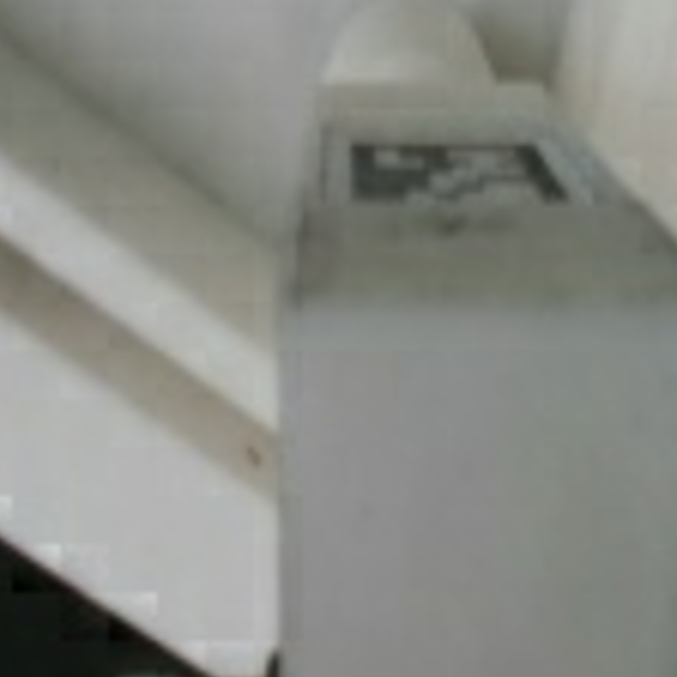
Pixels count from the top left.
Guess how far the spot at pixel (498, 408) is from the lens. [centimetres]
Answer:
6.6 centimetres or so.
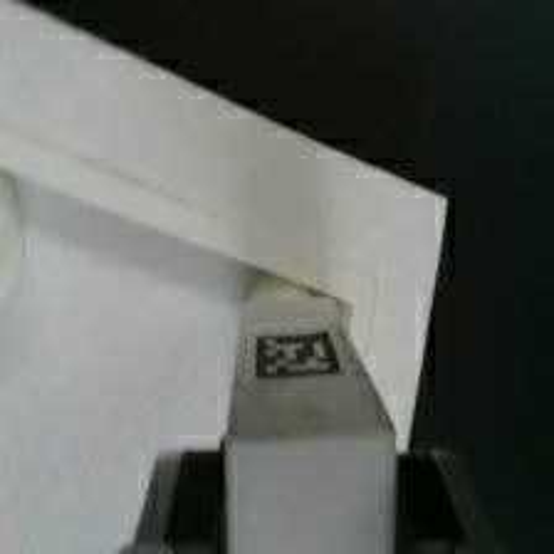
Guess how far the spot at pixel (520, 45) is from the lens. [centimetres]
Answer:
16.0 centimetres or so.
